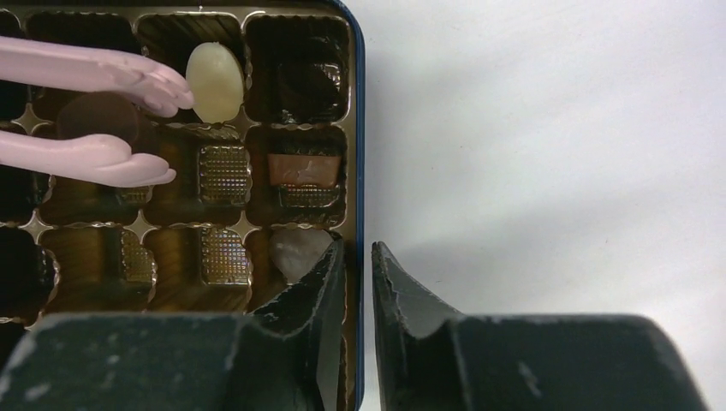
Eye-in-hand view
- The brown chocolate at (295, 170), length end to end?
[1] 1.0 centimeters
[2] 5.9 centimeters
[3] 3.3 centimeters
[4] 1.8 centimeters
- 3
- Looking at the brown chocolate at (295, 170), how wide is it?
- 1.4 centimeters
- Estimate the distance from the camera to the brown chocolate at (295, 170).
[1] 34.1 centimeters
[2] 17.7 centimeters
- 2
